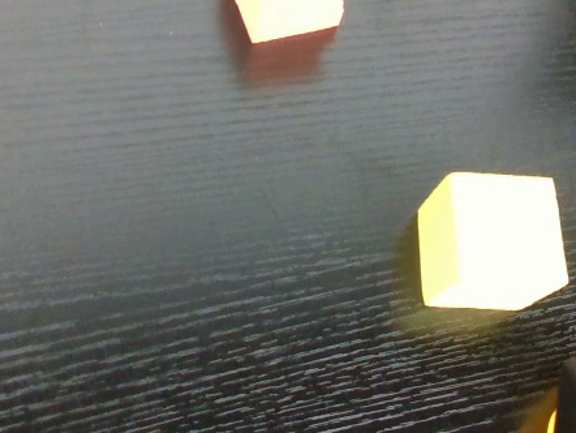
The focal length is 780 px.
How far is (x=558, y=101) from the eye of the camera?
0.322m

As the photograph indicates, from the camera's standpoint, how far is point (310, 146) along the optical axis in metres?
0.296

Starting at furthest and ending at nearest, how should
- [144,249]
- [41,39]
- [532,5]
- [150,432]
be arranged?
1. [532,5]
2. [41,39]
3. [144,249]
4. [150,432]

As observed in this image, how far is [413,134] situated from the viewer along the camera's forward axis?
11.99 inches

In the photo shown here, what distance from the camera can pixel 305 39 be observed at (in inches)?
12.37

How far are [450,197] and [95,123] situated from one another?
129 millimetres

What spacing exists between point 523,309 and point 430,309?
0.035 meters

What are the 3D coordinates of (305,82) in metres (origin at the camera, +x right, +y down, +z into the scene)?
(0.007, -0.052, 0.306)

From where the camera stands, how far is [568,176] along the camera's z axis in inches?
12.11

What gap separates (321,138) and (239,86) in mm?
37

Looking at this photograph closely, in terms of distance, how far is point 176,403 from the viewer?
252 mm

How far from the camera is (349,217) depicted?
0.287m

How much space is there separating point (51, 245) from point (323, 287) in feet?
0.305

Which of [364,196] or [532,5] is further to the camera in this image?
[532,5]

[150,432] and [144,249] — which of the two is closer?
[150,432]

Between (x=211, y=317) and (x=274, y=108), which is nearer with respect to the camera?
(x=211, y=317)

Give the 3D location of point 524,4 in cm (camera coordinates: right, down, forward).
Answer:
(10.2, -9.1, 33.9)

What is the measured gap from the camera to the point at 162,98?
294 mm

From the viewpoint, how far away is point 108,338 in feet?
0.843

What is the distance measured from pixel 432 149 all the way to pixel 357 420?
0.109 meters

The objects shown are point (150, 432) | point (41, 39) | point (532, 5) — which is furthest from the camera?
point (532, 5)

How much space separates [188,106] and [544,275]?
14.0 centimetres

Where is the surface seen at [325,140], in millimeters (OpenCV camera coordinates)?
(14, -29, 298)
